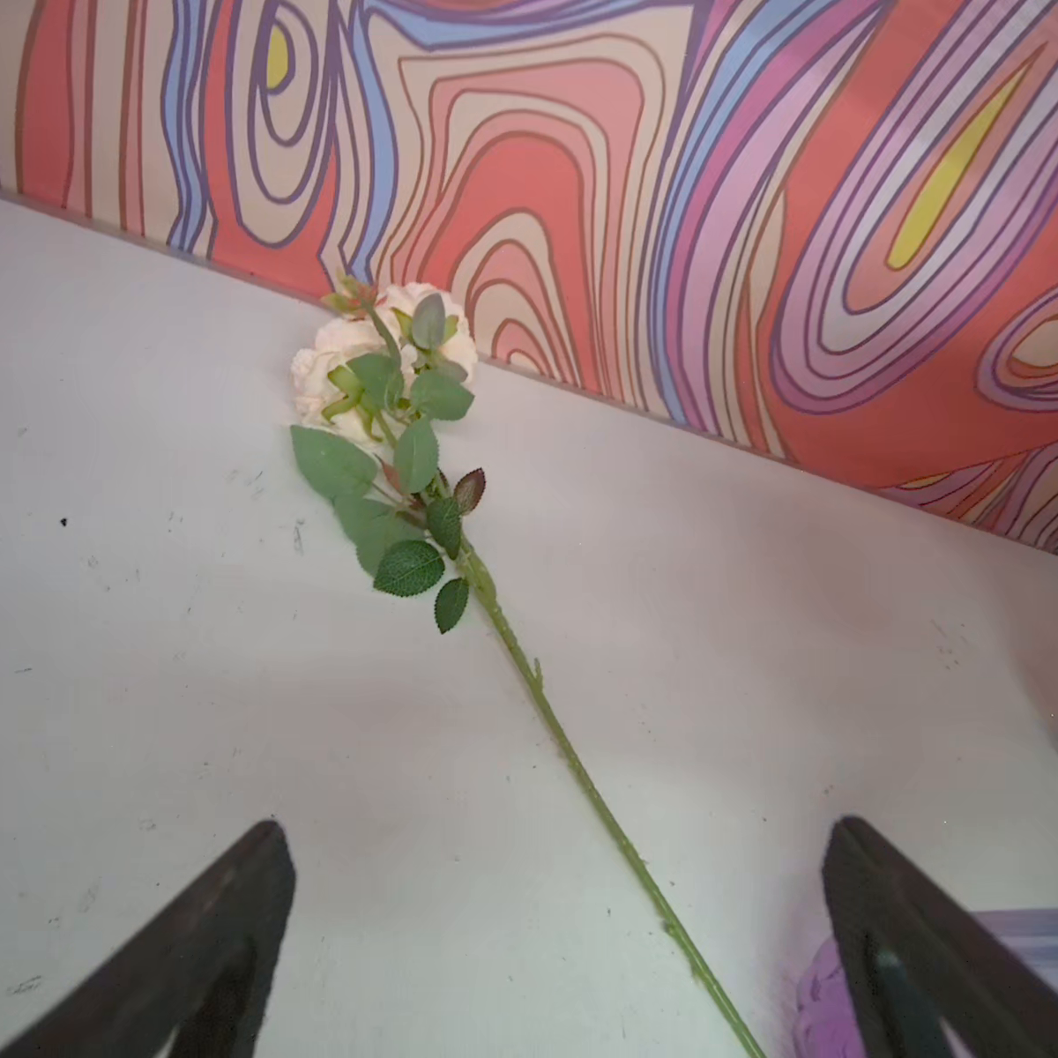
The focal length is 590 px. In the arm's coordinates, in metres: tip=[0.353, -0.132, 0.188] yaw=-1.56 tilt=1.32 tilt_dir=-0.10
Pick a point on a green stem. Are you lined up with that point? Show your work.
Green stem: pixel (474, 570)
Where the gripper would land if lowered vertically: (353, 1055)
Offset right in the image ≈ 0.014 m
Offset up in the image ≈ 0.190 m
Image right, in the arm's axes = (cos(yaw), sin(yaw)) = (cos(-1.56), sin(-1.56)) = (0.011, -1.000)
Image up, in the arm's axes = (-sin(yaw), cos(yaw)) = (1.000, 0.011)
Move = offset right × image right + offset up × image up = 0.014 × (0.011, -1.000) + 0.190 × (1.000, 0.011) = (0.190, -0.012) m
Target = tip + move = (0.353, -0.132) + (0.190, -0.012) = (0.543, -0.144) m
Distance to move = √(0.190² + (-0.012)²) = 0.190 m
Lined up (within 0.02 m)? 0.190 ≥ 0.02, so no
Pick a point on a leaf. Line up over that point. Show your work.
Leaf: pixel (339, 468)
Where the gripper would land if lowered vertically: (353, 1055)
Offset right in the image ≈ -0.071 m
Offset up in the image ≈ 0.236 m
Image right, in the arm's axes = (cos(yaw), sin(yaw)) = (cos(-1.56), sin(-1.56)) = (0.011, -1.000)
Image up, in the arm's axes = (-sin(yaw), cos(yaw)) = (1.000, 0.011)
Move = offset right × image right + offset up × image up = -0.071 × (0.011, -1.000) + 0.236 × (1.000, 0.011) = (0.235, 0.074) m
Target = tip + move = (0.353, -0.132) + (0.235, 0.074) = (0.588, -0.058) m
Distance to move = √(0.235² + 0.074²) = 0.246 m
Lined up already (within 0.02 m)? 0.246 ≥ 0.02, so no
